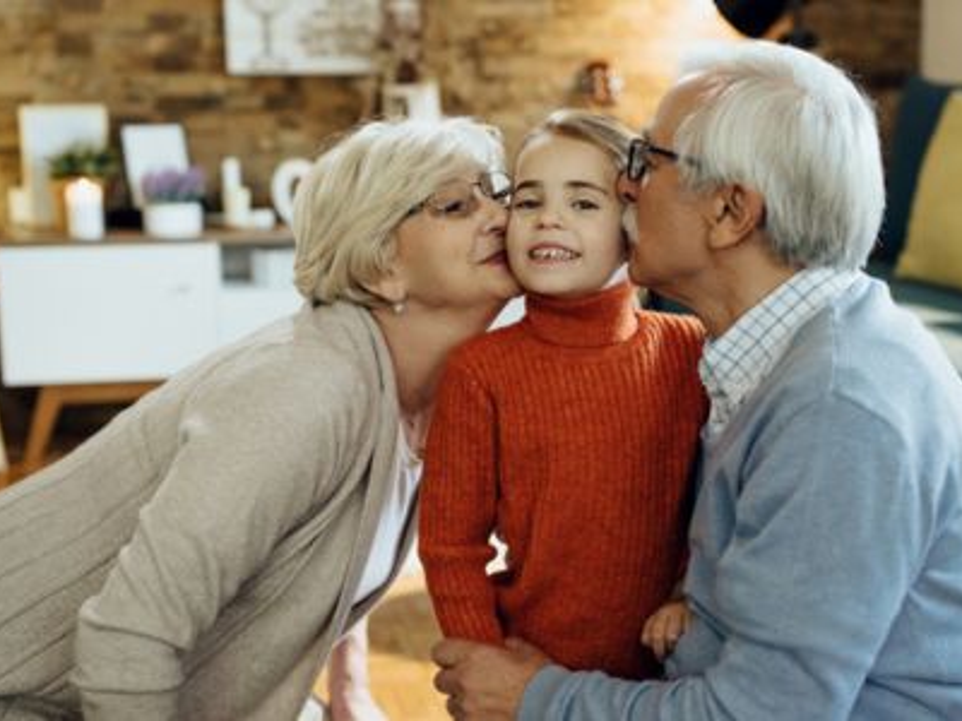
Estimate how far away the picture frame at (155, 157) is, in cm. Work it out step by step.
Edges: (140, 123), (140, 207)
Actual size ≈ 25.1 cm
Size in the image = 207 - 123 = 84 px
Focal length ≈ 1450 px
Depth = focal length * actual size / size in the image = 1450 * 25.1 / 84 = 433.3 cm
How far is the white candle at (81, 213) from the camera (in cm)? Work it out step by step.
Edges: (82, 177), (85, 241)
Actual size ≈ 17.5 cm
Size in the image = sqrt((85 - 82)^2 + (241 - 177)^2) = 64 px
Depth = focal length * actual size / size in the image = 1450 * 17.5 / 64 = 396.5 cm
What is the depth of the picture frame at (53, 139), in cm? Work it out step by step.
Edges: (50, 104), (50, 225)
Actual size ≈ 35.7 cm
Size in the image = 225 - 104 = 121 px
Depth = focal length * actual size / size in the image = 1450 * 35.7 / 121 = 427.8 cm
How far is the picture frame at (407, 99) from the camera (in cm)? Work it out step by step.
Edges: (381, 102), (441, 99)
Actual size ≈ 17.8 cm
Size in the image = sqrt((441 - 381)^2 + (102 - 99)^2) = 60 px
Depth = focal length * actual size / size in the image = 1450 * 17.8 / 60 = 430.2 cm
